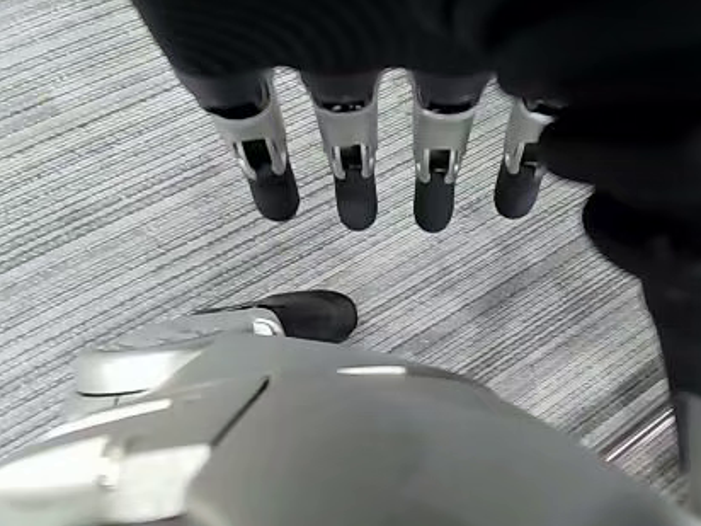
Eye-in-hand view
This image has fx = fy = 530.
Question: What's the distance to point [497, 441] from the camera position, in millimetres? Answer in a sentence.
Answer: Point [497, 441] has a depth from the camera of 77 millimetres.

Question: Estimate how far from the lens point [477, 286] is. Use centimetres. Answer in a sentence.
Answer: Seen from the camera, point [477, 286] lies at a depth of 65.8 centimetres.

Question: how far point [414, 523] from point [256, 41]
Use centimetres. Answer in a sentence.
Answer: The actual distance between point [414, 523] and point [256, 41] is close to 7.2 centimetres.

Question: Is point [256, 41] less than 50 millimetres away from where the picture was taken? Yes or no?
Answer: no

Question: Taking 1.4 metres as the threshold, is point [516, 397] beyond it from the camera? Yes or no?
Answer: no

